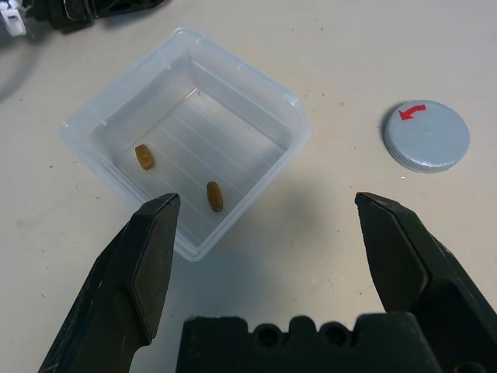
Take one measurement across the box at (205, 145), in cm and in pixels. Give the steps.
Actual size ≈ 11.3 cm
Edges: (129, 70), (257, 196)
Apparent size = √((257 - 129)² + (196 - 70)²) = 180 px
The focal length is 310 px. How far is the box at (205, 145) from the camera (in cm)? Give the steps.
Distance from the camera = focal length · actual size / apparent size = 310 · 11.3 / 180 = 19.5 cm
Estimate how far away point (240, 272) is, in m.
0.19
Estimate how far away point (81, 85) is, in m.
0.26
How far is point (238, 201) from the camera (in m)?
0.20
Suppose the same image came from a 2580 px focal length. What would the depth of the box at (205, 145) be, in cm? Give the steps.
Distance from the camera = focal length · actual size / apparent size = 2580 · 11.3 / 180 = 162.0 cm
